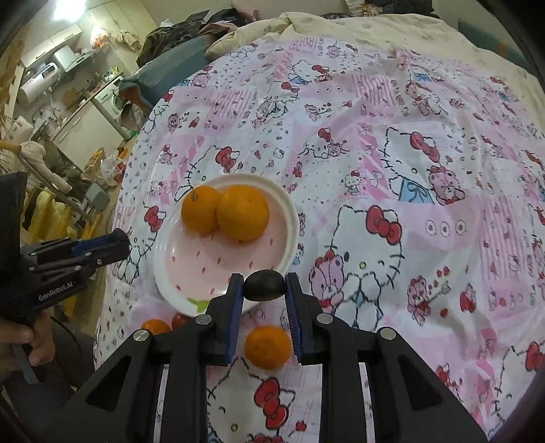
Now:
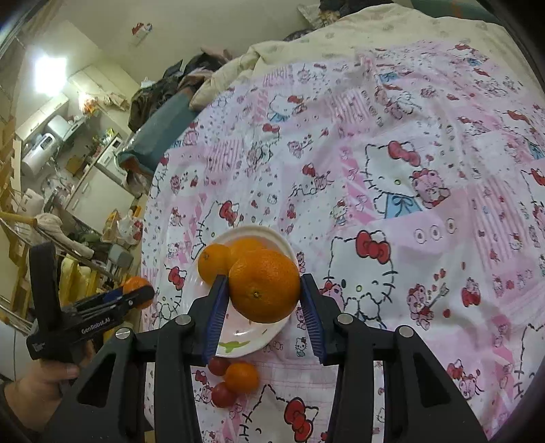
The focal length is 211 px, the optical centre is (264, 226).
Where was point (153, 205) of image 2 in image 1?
[144, 140]
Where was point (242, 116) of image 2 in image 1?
[260, 71]
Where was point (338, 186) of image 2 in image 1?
[354, 157]
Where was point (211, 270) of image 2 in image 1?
[196, 211]
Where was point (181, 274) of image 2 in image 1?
[159, 215]
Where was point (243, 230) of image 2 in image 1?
[239, 178]
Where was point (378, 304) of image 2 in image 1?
[381, 286]
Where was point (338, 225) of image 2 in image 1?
[348, 193]
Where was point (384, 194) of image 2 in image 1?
[400, 177]
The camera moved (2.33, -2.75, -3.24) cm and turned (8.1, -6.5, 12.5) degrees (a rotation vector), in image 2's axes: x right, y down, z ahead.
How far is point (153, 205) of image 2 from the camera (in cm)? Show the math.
Match in image 1: (144, 140)
Lens distortion: too large to triangulate
Depth by eye ≈ 48.6 cm
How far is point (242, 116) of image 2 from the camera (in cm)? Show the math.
Match in image 1: (260, 71)
Lens distortion: too large to triangulate
Depth by eye ≈ 53.3 cm
